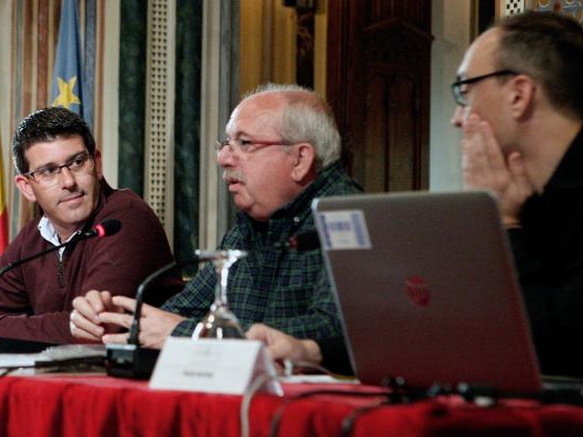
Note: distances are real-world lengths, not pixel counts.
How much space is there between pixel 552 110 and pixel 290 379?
829mm

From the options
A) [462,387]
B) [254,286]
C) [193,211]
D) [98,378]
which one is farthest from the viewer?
[193,211]

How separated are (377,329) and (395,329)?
0.05 metres

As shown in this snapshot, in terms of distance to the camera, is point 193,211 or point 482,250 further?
point 193,211

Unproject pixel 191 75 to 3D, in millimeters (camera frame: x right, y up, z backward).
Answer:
(-502, 721, -5613)

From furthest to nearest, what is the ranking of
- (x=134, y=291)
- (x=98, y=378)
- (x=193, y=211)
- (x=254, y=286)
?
(x=193, y=211) → (x=134, y=291) → (x=254, y=286) → (x=98, y=378)

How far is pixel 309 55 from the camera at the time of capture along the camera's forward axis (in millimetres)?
6099

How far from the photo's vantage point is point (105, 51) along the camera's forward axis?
5.57 m

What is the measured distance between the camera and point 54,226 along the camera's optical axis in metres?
4.11

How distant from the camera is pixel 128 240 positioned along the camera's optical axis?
12.6 feet

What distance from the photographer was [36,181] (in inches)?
159

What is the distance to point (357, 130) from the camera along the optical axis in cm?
634

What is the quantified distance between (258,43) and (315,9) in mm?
441

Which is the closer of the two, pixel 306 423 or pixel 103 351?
pixel 306 423

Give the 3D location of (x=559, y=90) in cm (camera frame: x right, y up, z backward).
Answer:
(58, 27, -241)

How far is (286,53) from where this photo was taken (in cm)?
602

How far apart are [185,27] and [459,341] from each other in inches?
162

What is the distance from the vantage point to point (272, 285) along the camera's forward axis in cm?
316

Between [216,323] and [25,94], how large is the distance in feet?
14.2

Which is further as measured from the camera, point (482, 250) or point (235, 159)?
point (235, 159)

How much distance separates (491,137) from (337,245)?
71 cm

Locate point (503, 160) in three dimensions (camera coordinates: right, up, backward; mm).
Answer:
(460, 126, -2424)

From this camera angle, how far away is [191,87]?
561cm
